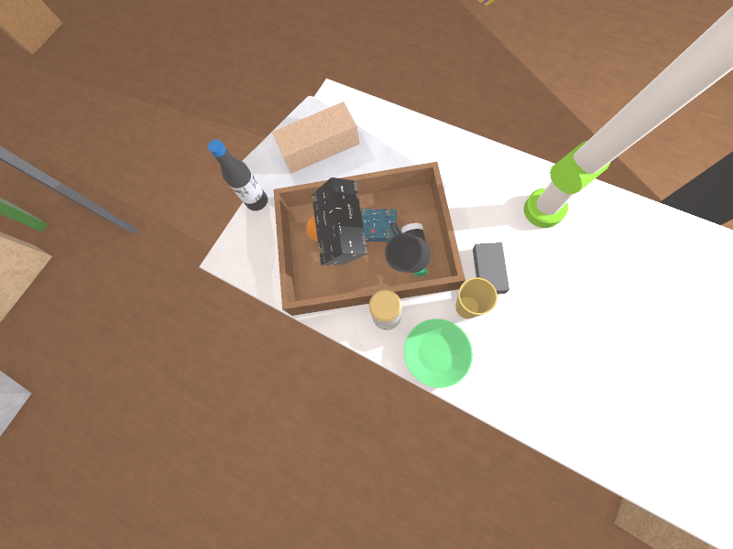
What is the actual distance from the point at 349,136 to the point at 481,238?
425mm

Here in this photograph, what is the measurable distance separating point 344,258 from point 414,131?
1.458 feet

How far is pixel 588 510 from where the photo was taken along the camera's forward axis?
1.428 metres

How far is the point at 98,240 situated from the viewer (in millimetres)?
1961

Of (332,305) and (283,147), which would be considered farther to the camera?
(283,147)

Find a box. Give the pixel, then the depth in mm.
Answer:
[317,137], 914 mm

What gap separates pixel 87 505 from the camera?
1.577 metres

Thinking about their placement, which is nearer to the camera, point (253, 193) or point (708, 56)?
point (708, 56)

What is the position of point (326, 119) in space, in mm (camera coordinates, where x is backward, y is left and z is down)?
(-928, 102, -397)

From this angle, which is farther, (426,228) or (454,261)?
(426,228)

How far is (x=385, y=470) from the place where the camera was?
1.525 metres

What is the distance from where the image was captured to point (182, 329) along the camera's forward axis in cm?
177.6

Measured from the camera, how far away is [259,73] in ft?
7.261

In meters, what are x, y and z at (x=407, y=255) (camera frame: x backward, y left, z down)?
(-0.826, -0.093, -0.043)

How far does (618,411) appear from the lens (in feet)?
2.451

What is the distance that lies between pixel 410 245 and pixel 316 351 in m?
1.023

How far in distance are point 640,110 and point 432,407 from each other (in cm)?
134.4

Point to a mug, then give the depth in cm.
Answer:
(406, 252), 82.7 cm

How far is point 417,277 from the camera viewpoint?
2.824 ft
